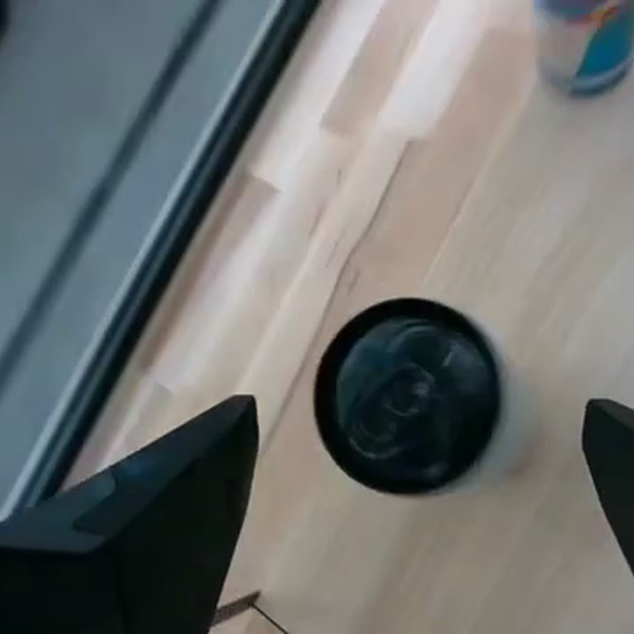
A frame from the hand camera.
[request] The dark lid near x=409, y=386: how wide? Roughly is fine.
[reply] 52 millimeters
